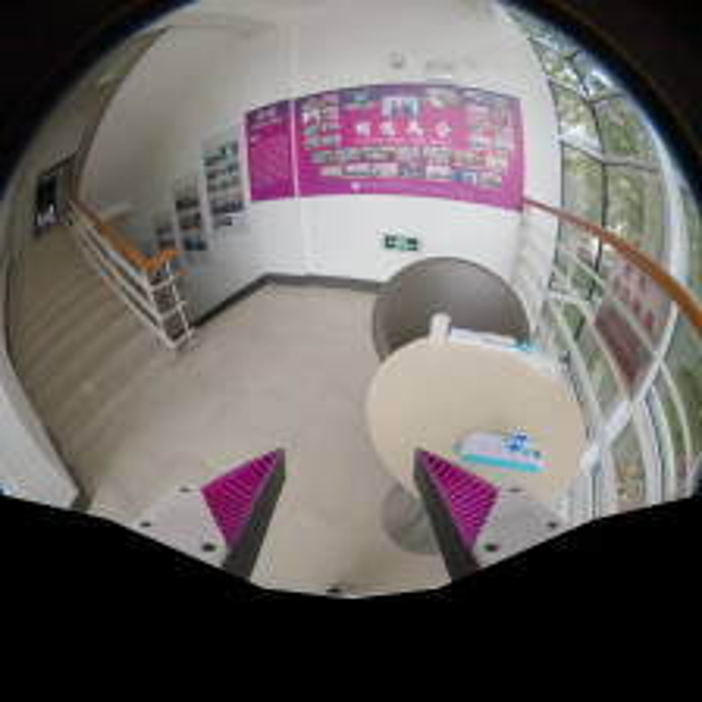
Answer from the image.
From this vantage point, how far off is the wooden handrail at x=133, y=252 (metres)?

approximately 1.49 m

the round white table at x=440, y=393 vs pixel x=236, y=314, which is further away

pixel x=236, y=314

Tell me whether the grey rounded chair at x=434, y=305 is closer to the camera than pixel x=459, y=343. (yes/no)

no

